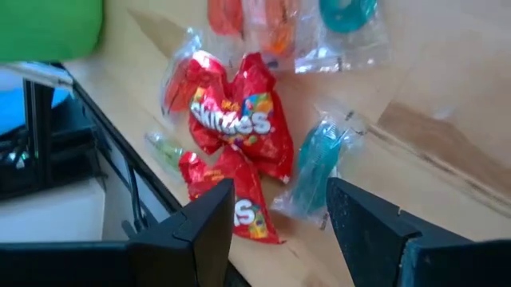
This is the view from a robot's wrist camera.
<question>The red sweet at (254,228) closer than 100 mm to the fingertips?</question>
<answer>yes</answer>
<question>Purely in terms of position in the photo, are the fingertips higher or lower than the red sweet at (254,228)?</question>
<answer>higher</answer>
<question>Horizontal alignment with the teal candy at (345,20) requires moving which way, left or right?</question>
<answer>right</answer>
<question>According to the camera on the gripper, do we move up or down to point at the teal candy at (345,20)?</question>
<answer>up</answer>
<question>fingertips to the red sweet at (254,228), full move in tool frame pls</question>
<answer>left by 14 mm, then down by 42 mm, then forward by 26 mm</answer>
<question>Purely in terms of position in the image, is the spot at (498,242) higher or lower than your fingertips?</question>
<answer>lower</answer>
